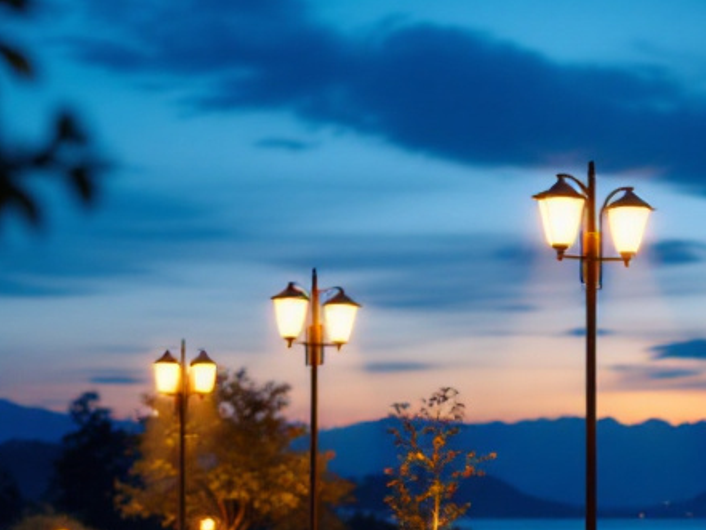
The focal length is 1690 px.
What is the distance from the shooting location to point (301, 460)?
158 ft

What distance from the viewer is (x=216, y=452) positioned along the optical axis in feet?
156

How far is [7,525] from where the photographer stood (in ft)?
201

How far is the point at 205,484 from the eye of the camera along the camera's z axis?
48.3 meters

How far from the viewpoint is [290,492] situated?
47.5 m

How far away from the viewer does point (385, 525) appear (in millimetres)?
77872

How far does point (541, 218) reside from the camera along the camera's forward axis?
1790 centimetres

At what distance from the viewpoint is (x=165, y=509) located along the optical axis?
48.4m

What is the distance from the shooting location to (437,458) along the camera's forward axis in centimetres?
3057
